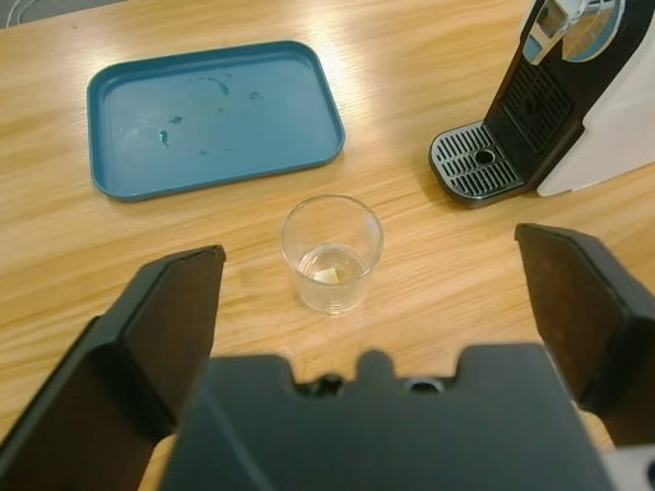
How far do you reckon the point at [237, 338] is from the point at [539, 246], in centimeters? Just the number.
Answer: 26.6
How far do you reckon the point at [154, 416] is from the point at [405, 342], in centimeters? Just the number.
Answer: 25.6
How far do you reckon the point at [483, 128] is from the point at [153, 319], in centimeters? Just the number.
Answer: 38.2
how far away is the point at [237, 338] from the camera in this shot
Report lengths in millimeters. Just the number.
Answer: 317
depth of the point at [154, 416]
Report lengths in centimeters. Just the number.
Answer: 8.5
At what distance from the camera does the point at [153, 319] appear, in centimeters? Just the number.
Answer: 8.6
